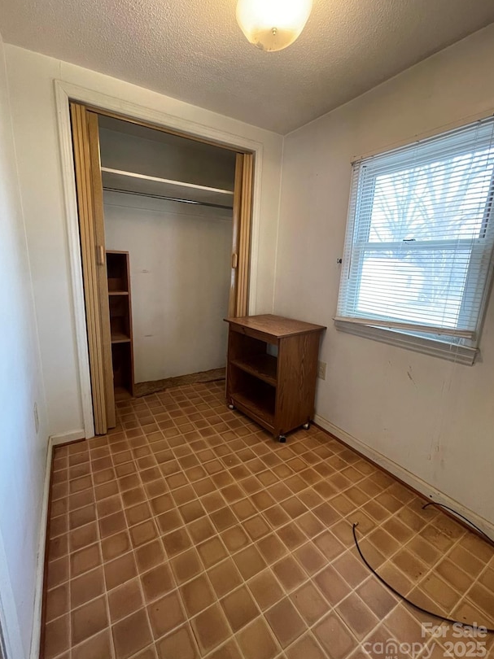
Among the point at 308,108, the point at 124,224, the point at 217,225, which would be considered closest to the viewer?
the point at 308,108

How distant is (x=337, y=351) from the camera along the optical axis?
6.87 ft

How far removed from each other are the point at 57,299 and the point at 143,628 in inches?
67.2

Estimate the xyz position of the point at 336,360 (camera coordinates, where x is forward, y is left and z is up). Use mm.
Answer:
(2109, -669, -231)

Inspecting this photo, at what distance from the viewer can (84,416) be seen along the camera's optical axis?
201 centimetres

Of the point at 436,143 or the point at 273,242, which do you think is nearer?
the point at 436,143

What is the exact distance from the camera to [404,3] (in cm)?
115

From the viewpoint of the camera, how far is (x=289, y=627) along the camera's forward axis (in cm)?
105

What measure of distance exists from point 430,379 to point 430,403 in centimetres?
14

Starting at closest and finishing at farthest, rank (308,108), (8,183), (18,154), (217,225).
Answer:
1. (8,183)
2. (18,154)
3. (308,108)
4. (217,225)

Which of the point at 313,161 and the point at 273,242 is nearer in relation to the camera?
the point at 313,161

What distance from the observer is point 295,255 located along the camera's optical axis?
7.85 feet

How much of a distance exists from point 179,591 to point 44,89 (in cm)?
262

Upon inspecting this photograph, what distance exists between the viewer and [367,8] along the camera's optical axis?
117 cm

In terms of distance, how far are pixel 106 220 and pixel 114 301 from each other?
2.36 ft

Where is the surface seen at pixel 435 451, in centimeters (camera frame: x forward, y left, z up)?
(160, -106, -68)

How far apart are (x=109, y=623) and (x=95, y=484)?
738mm

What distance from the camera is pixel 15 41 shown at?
1.43m

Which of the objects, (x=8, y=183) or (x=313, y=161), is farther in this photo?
(x=313, y=161)

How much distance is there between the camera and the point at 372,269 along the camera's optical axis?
5.95ft

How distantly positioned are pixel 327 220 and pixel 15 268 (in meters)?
1.93

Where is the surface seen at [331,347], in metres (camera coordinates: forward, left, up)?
(2.14, -0.64, -0.14)

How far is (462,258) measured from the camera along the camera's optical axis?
55.6 inches
